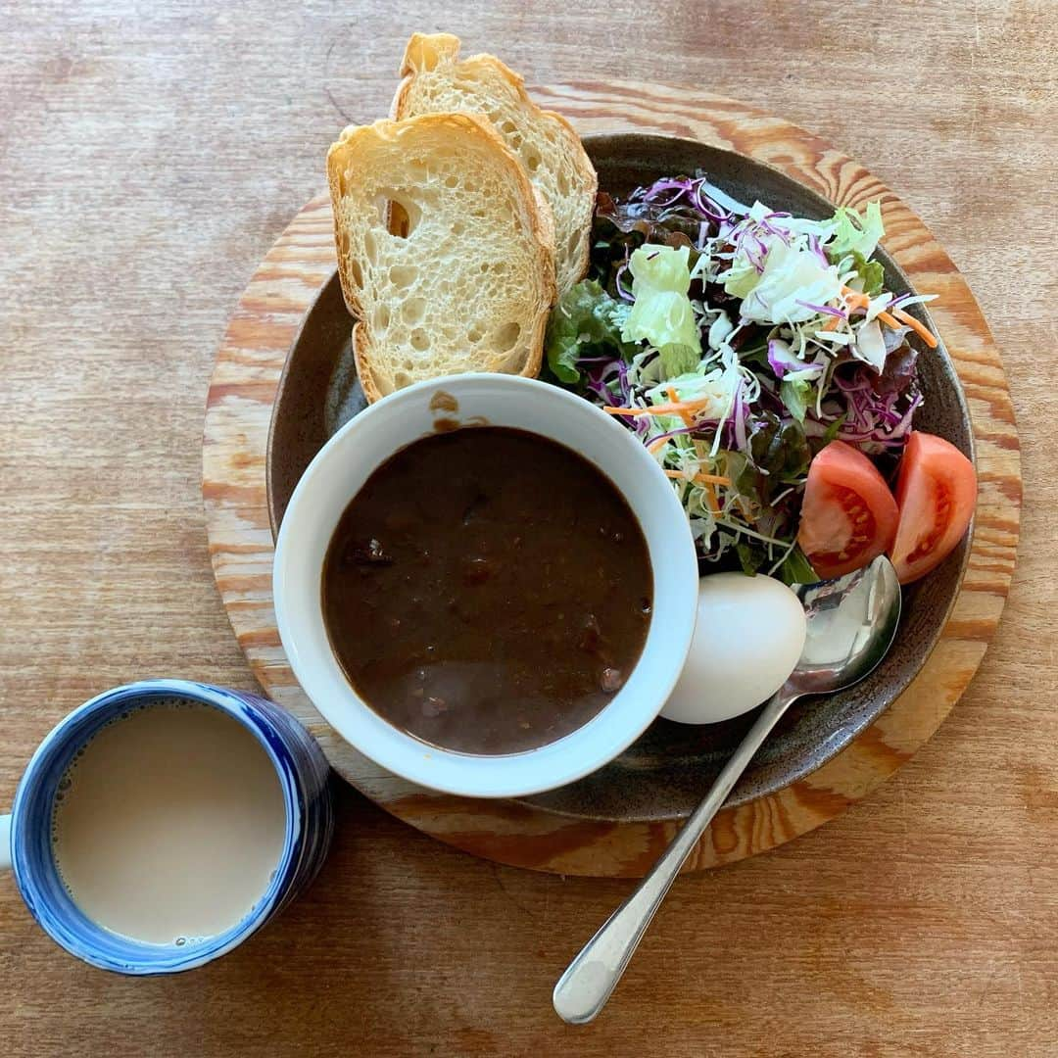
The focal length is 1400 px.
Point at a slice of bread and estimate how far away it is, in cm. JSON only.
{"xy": [439, 250], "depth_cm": 45.3}
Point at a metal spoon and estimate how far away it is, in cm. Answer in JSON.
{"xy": [818, 671], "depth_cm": 45.4}
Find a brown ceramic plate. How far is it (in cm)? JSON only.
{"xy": [663, 747], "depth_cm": 45.9}
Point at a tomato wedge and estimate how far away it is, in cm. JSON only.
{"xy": [930, 504], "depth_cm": 44.1}
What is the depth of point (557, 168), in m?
0.462
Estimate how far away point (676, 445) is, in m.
0.448
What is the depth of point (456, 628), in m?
0.401
